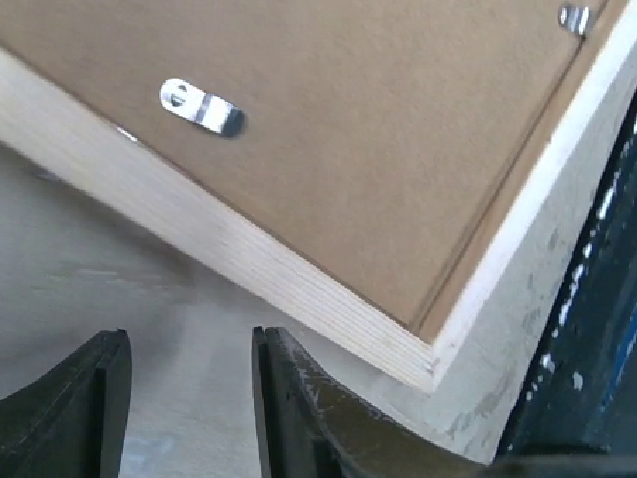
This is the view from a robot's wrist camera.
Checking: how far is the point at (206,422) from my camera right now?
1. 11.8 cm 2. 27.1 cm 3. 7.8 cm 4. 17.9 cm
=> 4
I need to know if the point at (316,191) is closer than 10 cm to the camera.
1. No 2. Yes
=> 1
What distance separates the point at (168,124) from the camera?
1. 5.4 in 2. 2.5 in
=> 1
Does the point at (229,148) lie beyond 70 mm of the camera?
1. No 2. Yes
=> 2
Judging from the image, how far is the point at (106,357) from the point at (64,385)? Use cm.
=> 1.8 cm.
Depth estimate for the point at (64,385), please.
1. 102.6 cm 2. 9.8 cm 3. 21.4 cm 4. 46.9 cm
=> 2
